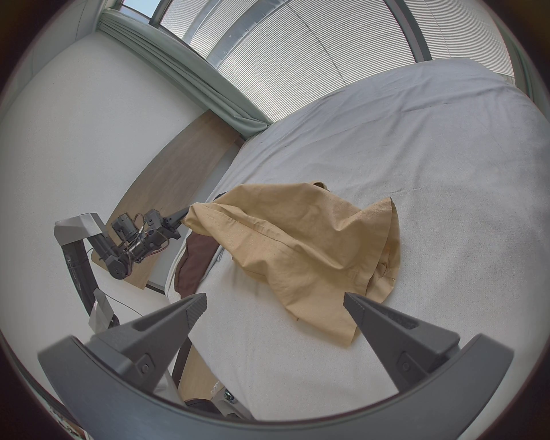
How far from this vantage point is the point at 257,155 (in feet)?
2.66

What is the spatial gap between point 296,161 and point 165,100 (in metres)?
1.33

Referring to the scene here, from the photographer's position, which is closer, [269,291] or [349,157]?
[269,291]

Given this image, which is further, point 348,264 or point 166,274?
point 166,274

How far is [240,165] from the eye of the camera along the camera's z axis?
0.91 m

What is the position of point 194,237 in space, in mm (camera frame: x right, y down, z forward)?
(-336, 75, 575)

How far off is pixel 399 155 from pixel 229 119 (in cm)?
128.4

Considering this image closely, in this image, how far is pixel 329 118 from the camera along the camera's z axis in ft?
1.75

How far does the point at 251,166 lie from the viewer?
2.516ft

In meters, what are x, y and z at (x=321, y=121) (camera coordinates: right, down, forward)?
(0.207, -0.438, 0.569)

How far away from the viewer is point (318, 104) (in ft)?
2.44

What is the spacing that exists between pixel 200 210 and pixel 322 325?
0.32 m

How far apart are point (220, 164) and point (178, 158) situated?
0.35m

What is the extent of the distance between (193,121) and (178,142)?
0.832 ft

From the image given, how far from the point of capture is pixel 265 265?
0.734ft

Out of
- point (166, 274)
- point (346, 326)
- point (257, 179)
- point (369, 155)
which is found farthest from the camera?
point (166, 274)

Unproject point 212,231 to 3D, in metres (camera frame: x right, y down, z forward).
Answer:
(-0.127, 0.024, 0.288)

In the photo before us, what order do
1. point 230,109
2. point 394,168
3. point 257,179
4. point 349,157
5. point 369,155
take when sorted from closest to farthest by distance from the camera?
point 394,168
point 369,155
point 349,157
point 257,179
point 230,109

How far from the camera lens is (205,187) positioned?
3.505 ft

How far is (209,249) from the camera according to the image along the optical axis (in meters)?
0.51

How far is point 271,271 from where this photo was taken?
21.7 centimetres

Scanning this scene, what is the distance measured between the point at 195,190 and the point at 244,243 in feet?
3.08

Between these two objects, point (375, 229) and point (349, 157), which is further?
point (349, 157)
